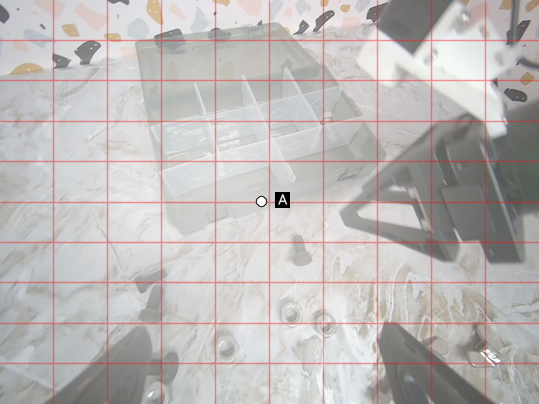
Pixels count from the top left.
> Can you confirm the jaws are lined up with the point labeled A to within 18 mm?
no
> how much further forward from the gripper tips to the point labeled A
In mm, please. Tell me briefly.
Estimated 200 mm.
